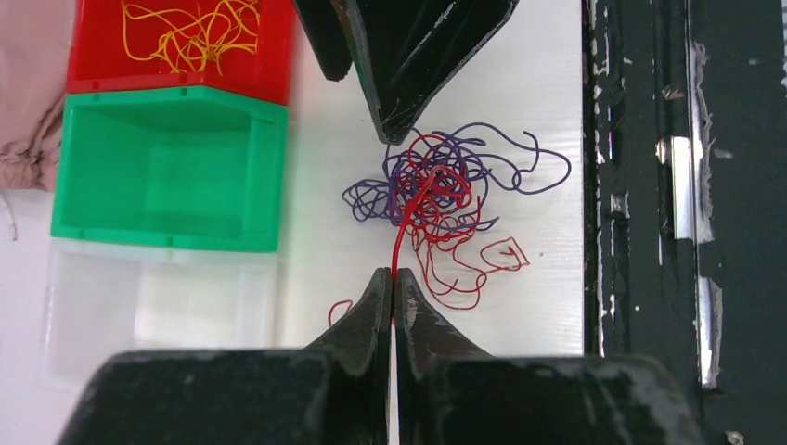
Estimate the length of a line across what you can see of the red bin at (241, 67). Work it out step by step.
True size: about 18.3 cm
Edges: (74, 40), (290, 53)
Size in pixels = sqrt((290 - 74)^2 + (53 - 40)^2) = 216 px
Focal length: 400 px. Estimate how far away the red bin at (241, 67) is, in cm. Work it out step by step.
Distance = focal length * true size / size in pixels = 400 * 18.3 / 216 = 33.9 cm
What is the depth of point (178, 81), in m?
0.297
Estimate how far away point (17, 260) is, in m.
0.444
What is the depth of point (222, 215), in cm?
36.9
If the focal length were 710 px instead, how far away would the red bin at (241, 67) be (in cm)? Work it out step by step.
Distance = focal length * true size / size in pixels = 710 * 18.3 / 216 = 60.2 cm
